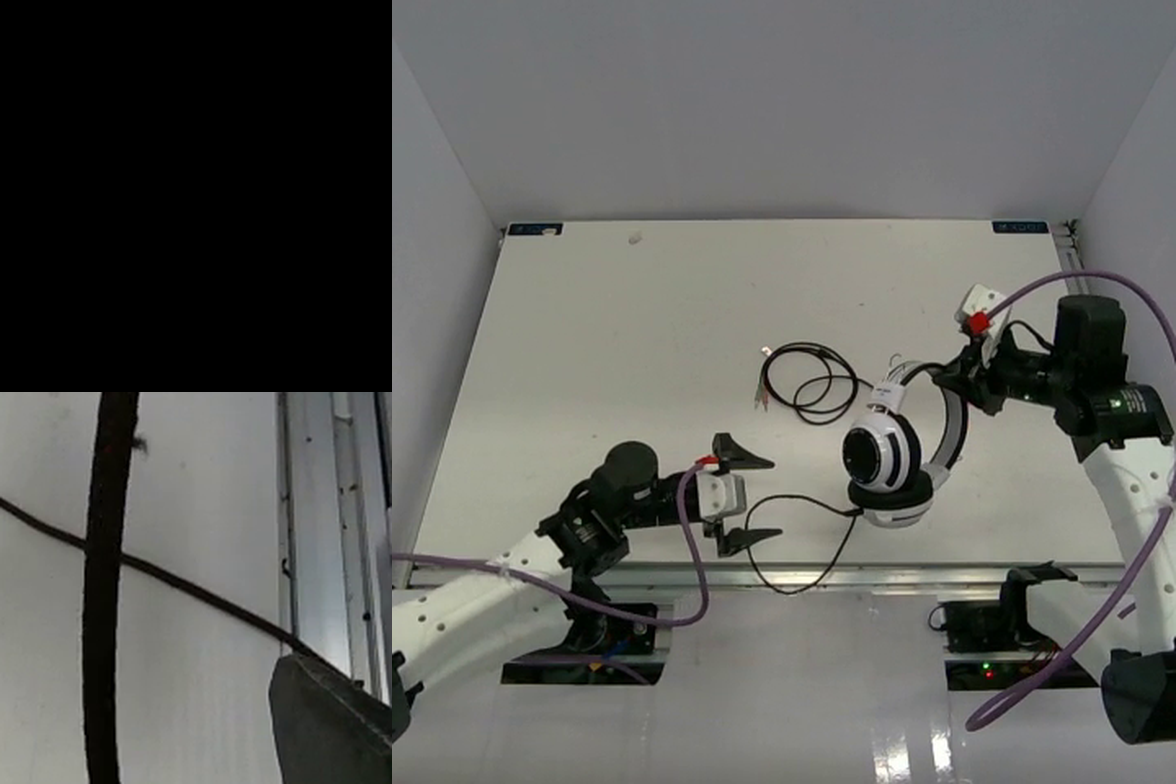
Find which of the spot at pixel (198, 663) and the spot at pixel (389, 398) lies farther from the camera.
The spot at pixel (389, 398).
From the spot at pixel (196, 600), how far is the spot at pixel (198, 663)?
About 2.7 centimetres.
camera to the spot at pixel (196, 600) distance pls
About 31.2 centimetres.
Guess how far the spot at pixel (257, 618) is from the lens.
About 30.4 centimetres.
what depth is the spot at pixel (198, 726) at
About 28.8 centimetres.
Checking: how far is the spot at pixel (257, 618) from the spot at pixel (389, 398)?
About 11.8 centimetres.
